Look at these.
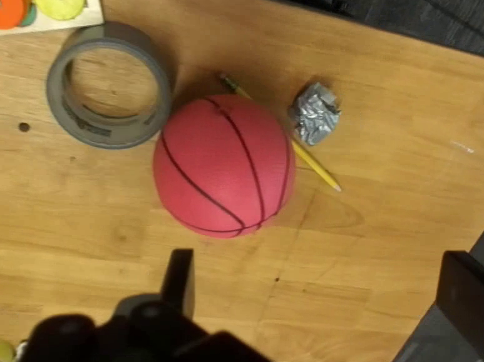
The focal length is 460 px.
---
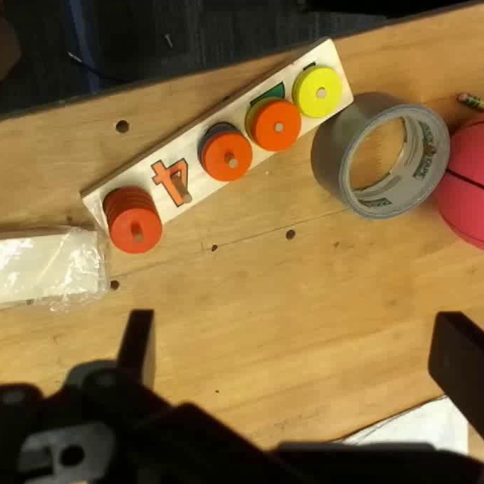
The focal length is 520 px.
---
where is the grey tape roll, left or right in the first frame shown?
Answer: left
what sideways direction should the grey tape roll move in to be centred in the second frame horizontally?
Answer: left
